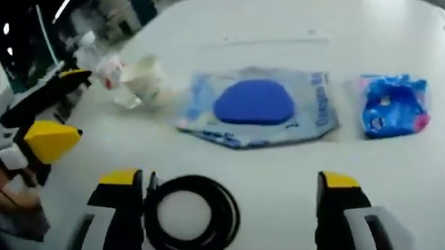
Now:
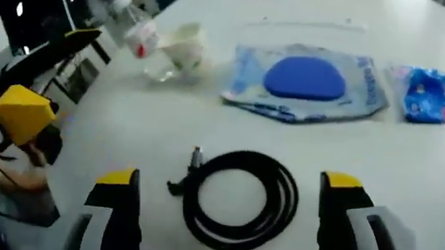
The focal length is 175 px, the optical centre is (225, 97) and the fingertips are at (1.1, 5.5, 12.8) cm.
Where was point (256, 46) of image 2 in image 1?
[211, 72]
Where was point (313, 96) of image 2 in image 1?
[259, 120]
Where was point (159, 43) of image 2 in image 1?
[122, 77]
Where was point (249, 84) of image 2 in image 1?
[202, 110]
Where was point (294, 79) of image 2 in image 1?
[242, 104]
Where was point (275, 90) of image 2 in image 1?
[223, 117]
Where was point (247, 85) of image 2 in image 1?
[200, 112]
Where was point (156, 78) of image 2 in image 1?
[126, 105]
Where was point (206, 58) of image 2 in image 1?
[164, 88]
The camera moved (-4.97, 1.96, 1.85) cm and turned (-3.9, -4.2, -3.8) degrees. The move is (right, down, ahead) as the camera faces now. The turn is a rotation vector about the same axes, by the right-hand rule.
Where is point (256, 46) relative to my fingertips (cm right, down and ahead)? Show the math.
Match in image 1: (211, 72)
Lens distortion: small
Corrected for the turn = (211, 72) rotated by (3.9, 4.2, 3.8) degrees = (226, 59)
Parallax in x = 226 − 256 = -30 px
Pixels from centre = 226 − 225 = 1 px
Depth = (focal length × move right − pixels from centre × move ahead) / parallax = (175 × (-4.97) − 1 × 1.85) / (-30) = (-869.75 − 1.85) / (-30) = -871.6 / (-30) = 29.1 cm
Right of the camera ≈ 5.4 cm
Down from the camera ≈ -8.9 cm
From the fingertips = (right, down, depth) − fingertips = (5.4, -8.9, 29.1) − (1.1, 5.5, 12.8) = (4.3, -14.4, 16.3) cm
If I closed now, would that point be between the fingertips? no
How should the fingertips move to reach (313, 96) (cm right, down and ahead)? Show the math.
Match in image 1: (259, 120)
Lens distortion: too large to triangulate
Estimated depth ≈ 19.1 cm
Right of the camera ≈ 10.5 cm
Down from the camera ≈ -0.1 cm
From the fingertips = (right, down, depth) − fingertips = (10.5, -0.1, 19.1) − (1.1, 5.5, 12.8) = (9.4, -5.6, 6.3) cm
If I closed now, would that point be between the fingertips? no
